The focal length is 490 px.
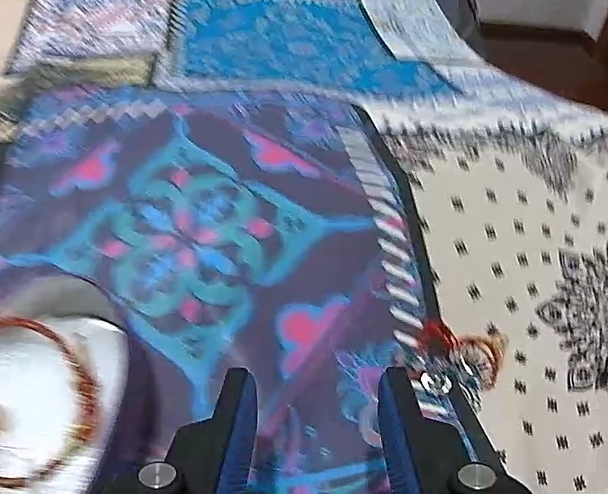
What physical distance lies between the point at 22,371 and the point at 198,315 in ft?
0.233

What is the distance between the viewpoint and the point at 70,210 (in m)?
0.200

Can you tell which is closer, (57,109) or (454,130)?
(57,109)

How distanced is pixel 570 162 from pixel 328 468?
0.230m

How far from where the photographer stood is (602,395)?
185mm

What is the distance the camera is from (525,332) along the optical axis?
0.691 feet

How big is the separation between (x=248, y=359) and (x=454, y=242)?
0.366ft

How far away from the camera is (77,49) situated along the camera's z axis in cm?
40.8

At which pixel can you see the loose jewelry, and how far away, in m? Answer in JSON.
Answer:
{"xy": [458, 357], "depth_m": 0.198}

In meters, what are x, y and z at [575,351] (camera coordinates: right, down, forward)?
(0.127, 0.048, 0.202)

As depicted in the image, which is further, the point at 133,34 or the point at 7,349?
the point at 133,34

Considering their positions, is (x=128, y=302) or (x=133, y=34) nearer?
(x=128, y=302)

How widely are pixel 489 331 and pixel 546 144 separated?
147 mm

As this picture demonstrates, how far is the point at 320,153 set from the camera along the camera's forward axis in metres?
0.240

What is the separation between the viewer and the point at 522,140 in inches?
10.87

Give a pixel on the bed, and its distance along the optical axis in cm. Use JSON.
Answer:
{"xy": [598, 385], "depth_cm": 18.8}

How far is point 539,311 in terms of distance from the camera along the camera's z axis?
217 millimetres

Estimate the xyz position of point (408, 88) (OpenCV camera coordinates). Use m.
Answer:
(0.091, -0.140, 0.411)

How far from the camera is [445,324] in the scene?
0.204m
